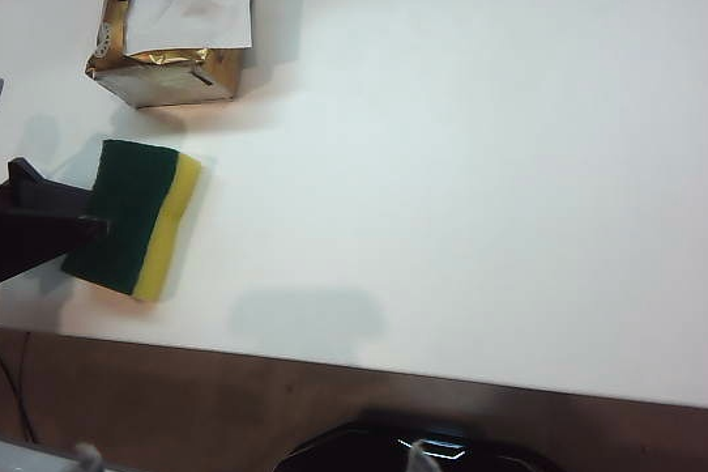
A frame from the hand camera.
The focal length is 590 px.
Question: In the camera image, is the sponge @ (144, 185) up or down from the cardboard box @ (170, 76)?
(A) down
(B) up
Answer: A

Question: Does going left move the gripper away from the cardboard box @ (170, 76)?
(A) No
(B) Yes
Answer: A

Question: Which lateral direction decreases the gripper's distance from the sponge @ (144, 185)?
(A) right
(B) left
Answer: B

